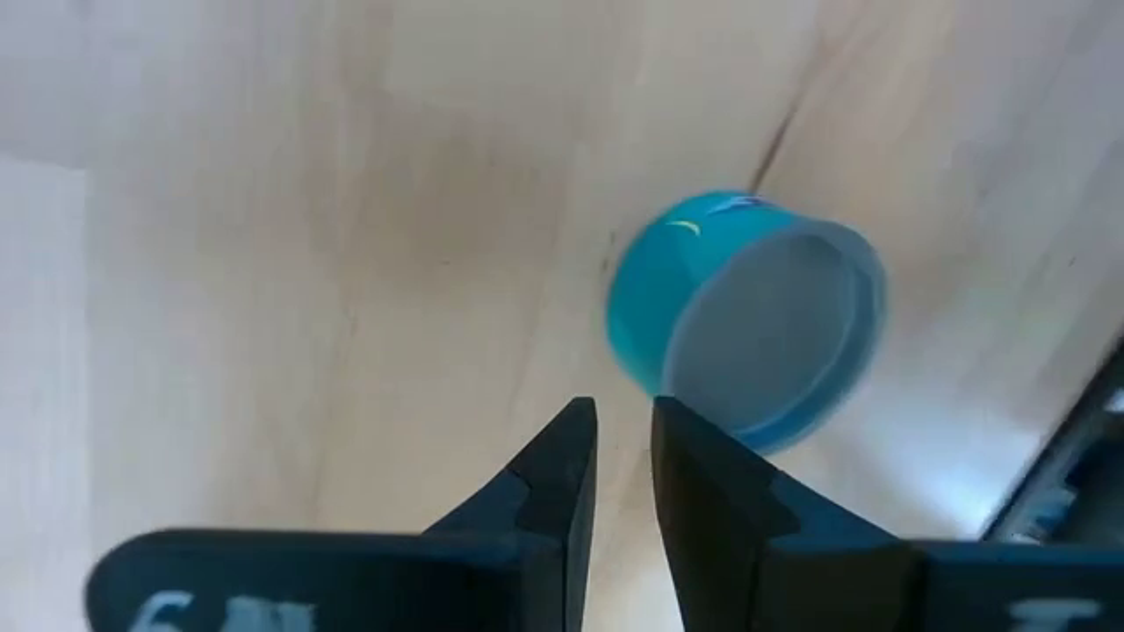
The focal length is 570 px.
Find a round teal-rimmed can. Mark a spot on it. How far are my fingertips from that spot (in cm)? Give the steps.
Where the fingertips would meet: at (619, 421), depth ≈ 11.0 cm
Round teal-rimmed can: at (747, 292), depth ≈ 13.3 cm
Ahead = object depth - fingertip depth = 13.3 - 11.0 = 2.3 cm
Right of the fingertips ≈ 3.2 cm
Down from the fingertips ≈ -2.6 cm
Straight-line distance = sqrt(ahead^2 + right^2 + down^2) = sqrt(2.3^2 + 3.2^2 + (-2.6)^2) = 4.7 cm
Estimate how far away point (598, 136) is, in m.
0.132
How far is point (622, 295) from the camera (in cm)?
14.5
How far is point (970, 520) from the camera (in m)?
0.281
